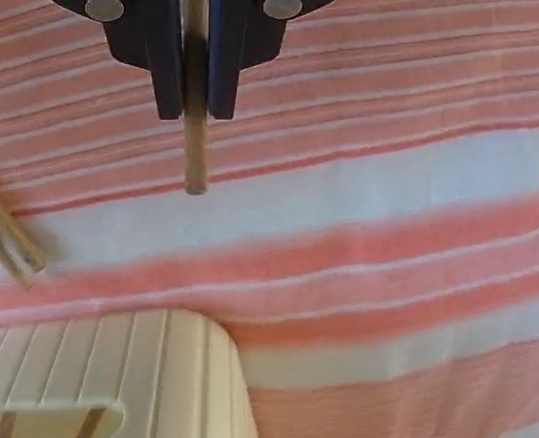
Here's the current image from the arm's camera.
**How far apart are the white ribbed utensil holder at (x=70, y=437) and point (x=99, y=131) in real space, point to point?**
approx. 10.0 centimetres

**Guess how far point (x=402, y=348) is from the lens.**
approx. 20.6 centimetres

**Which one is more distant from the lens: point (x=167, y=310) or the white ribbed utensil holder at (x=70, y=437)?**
point (x=167, y=310)

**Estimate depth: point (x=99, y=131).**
approx. 15.1 centimetres

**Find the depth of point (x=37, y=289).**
approx. 17.9 centimetres

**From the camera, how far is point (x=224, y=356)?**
approx. 18.3 centimetres

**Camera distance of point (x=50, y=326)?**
approx. 18.4 centimetres

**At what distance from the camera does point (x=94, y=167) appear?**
approx. 15.7 centimetres

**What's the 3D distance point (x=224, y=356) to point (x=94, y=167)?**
approx. 8.5 centimetres

